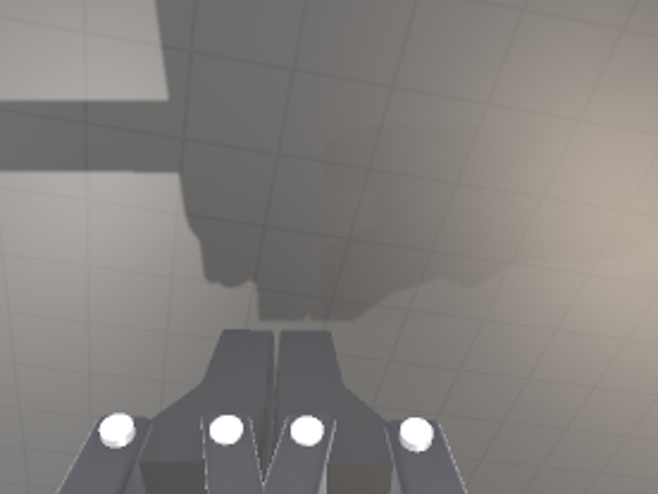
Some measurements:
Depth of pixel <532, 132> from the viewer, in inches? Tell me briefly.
That's 4.3 inches.
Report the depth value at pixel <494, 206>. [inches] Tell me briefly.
About 4.7 inches.
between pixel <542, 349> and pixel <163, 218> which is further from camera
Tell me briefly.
It's pixel <542, 349>.
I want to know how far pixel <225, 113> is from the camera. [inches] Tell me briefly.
Estimated at 4.2 inches.
